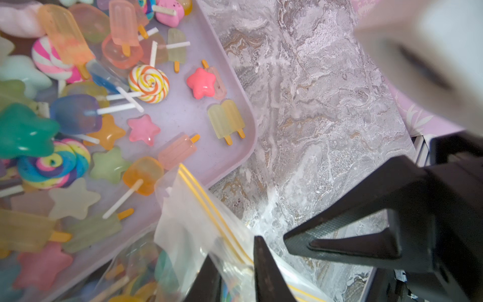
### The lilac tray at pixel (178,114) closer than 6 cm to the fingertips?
No.

